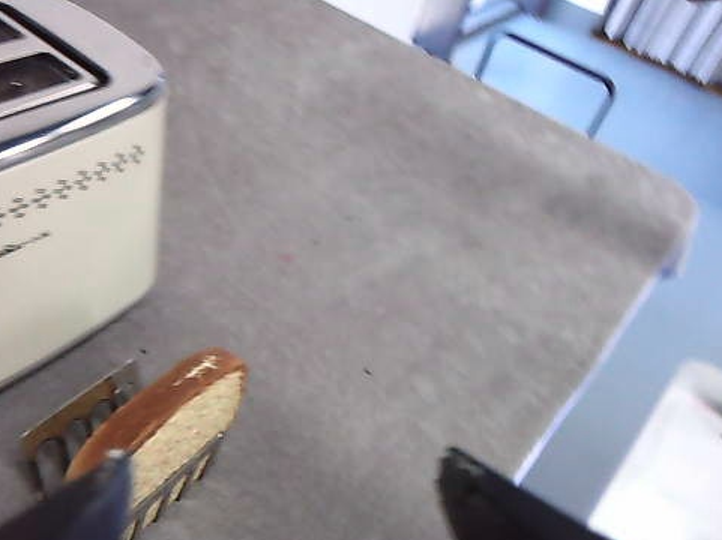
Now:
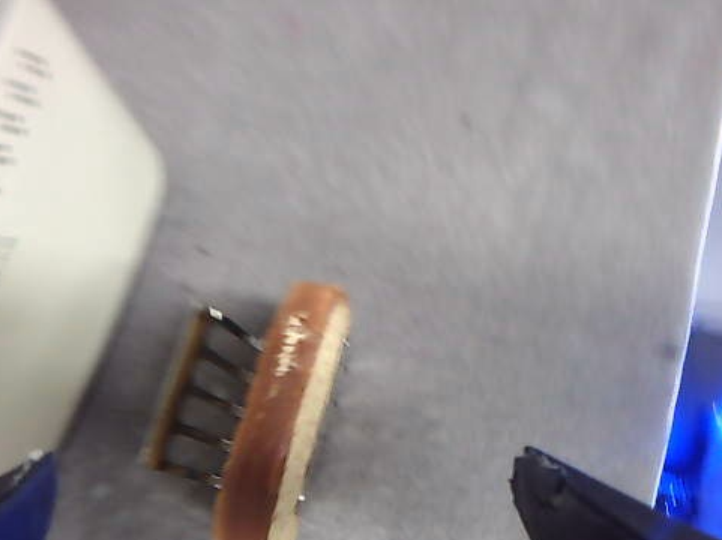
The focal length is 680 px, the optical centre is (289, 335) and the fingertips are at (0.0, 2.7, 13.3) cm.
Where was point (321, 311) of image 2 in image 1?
[231, 370]
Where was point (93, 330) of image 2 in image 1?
[33, 350]
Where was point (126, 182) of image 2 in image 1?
[128, 269]
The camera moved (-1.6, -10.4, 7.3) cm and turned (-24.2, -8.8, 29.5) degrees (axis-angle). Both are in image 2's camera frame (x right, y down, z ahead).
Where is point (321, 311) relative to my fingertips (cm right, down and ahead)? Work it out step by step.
Match in image 1: (231, 370)
Lens distortion: small
Without the rotation = (231, 370) rotated by (24.2, 8.8, -29.5) degrees = (282, 82)
Parallax in y = 82 - 311 = -229 px
Pixels from centre = 82 - 335 = -253 px
Depth = (focal length * move down - pixels from centre * move ahead) / parallax = (680 * (-10.4) - (-253) * 7.3) / (-229) = (-7072 - (-1846.9)) / (-229) = -5225.1 / (-229) = 22.8 cm
Right of the camera = (x - centre x) * depth / focal length = (321 - 289) * 22.8 / 680 = 1.1 cm
Down from the camera = (y - centre y) * depth / focal length = (311 - 335) * 22.8 / 680 = -0.8 cm
Offset = (right, down, depth) - fingertips = (1.1, -0.8, 22.8) - (0.0, 2.7, 13.3) = (1.1, -3.5, 9.5) cm
If I closed now, would that point be between the fingertips? no
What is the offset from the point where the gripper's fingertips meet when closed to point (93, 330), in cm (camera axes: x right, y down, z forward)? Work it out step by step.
Match in image 1: (33, 350)
Lens distortion: small
Without the rotation = (33, 350) rotated by (24.2, 8.8, -29.5) degrees = (102, 170)
Parallax in y = 170 - 330 = -160 px
Pixels from centre = 170 - 335 = -165 px
Depth = (focal length * move down - pixels from centre * move ahead) / parallax = (680 * (-10.4) - (-165) * 7.3) / (-160) = (-7072 - (-1204.5)) / (-160) = -5867.5 / (-160) = 36.7 cm
Right of the camera = (x - centre x) * depth / focal length = (93 - 289) * 36.7 / 680 = -10.6 cm
Down from the camera = (y - centre y) * depth / focal length = (330 - 335) * 36.7 / 680 = -0.3 cm
Offset = (right, down, depth) - fingertips = (-10.6, -0.3, 36.7) - (0.0, 2.7, 13.3) = (-10.6, -3.0, 23.4) cm
If I closed now, would that point be between the fingertips? no
